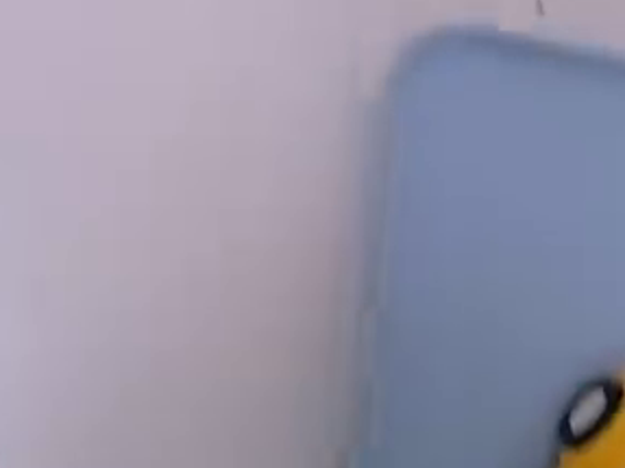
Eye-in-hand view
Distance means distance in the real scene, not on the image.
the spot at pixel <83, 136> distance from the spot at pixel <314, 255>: 0.088 metres
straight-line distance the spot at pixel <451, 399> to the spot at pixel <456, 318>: 0.028 metres
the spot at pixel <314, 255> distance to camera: 0.303 metres
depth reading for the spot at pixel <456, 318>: 0.308 metres
